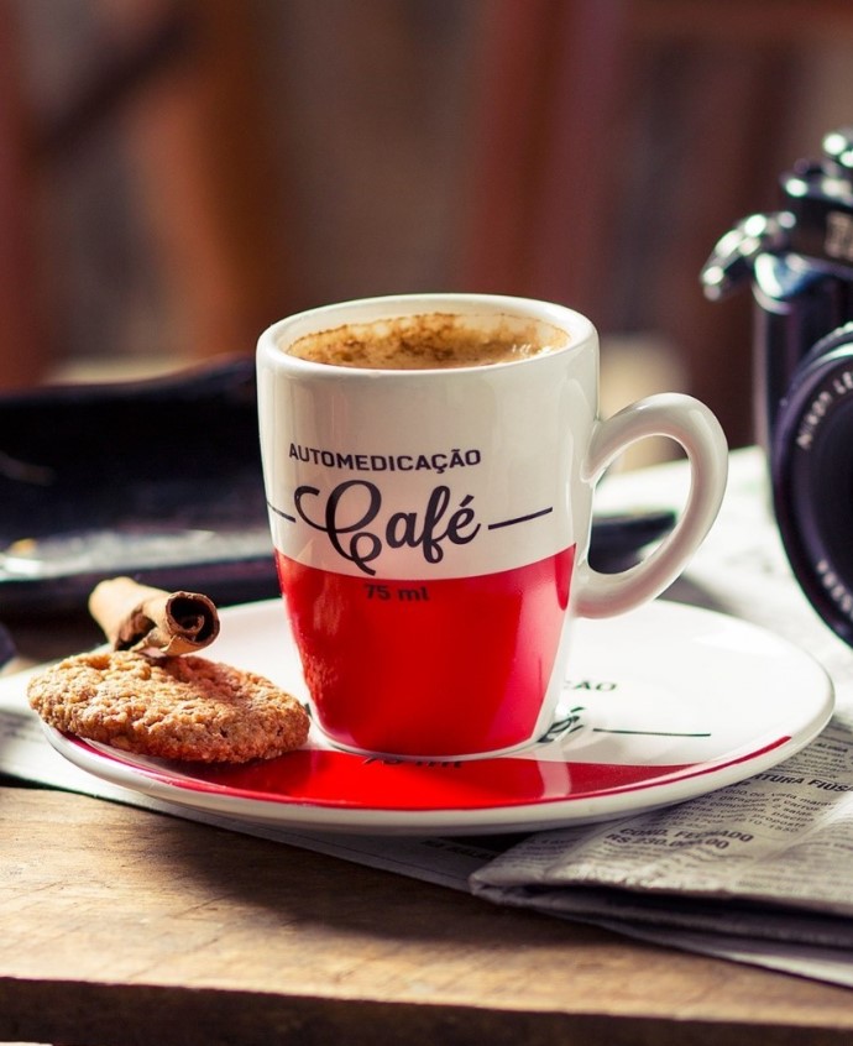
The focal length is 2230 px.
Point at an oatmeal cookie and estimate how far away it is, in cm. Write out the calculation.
Location: (168, 707)
Edges: (27, 688), (307, 727)
Size in pixels = sqrt((307 - 27)^2 + (727 - 688)^2) = 283 px
Physical size ≈ 4.8 cm
Distance = focal length * physical size / size in pixels = 2230 * 4.8 / 283 = 37.8 cm
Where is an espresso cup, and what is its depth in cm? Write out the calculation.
Location: (450, 513)
Edges: (428, 758), (469, 294)
Size in pixels = sqrt((469 - 428)^2 + (758 - 294)^2) = 466 px
Physical size ≈ 8.1 cm
Distance = focal length * physical size / size in pixels = 2230 * 8.1 / 466 = 38.8 cm
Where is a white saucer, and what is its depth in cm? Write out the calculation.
Location: (590, 768)
Edges: (64, 756), (831, 700)
Size in pixels = sqrt((831 - 64)^2 + (756 - 700)^2) = 769 px
Physical size ≈ 13.0 cm
Distance = focal length * physical size / size in pixels = 2230 * 13.0 / 769 = 37.7 cm
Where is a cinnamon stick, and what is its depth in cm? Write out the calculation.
Location: (153, 617)
Edges: (89, 605), (218, 631)
Size in pixels = sqrt((218 - 89)^2 + (631 - 605)^2) = 132 px
Physical size ≈ 2.3 cm
Distance = focal length * physical size / size in pixels = 2230 * 2.3 / 132 = 38.9 cm
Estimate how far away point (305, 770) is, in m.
0.37
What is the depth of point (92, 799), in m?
0.39
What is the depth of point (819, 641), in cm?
45.5
